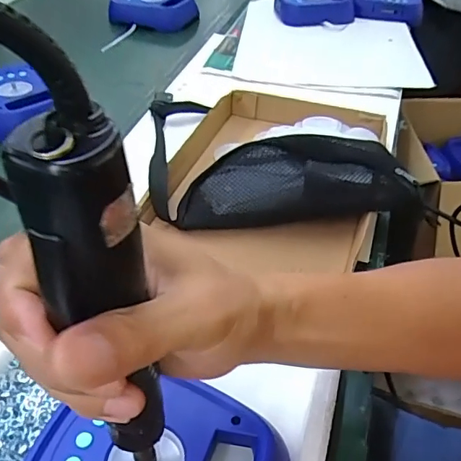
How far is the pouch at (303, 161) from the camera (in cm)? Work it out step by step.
Edges: (149, 178), (418, 185)
Real size ≈ 33.2 cm
Size in pixels = √((418 − 149)² + (185 − 178)²) = 269 px
Focal length ≈ 480 px
Distance = focal length × real size ÷ size in pixels = 480 × 33.2 ÷ 269 = 59.2 cm
